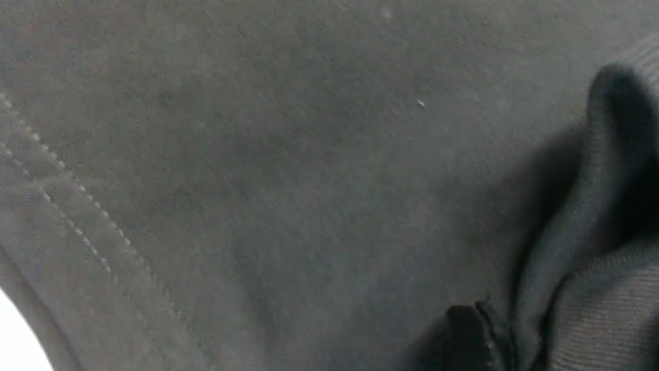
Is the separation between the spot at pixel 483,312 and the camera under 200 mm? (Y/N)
Y.
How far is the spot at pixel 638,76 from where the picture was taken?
9.9 cm, roughly.
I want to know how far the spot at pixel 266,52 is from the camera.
The camera is 13.2 cm from the spot at pixel 266,52.
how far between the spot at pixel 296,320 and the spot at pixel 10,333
Somewhere around 6.1 cm.
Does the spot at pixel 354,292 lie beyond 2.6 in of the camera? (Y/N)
Y.
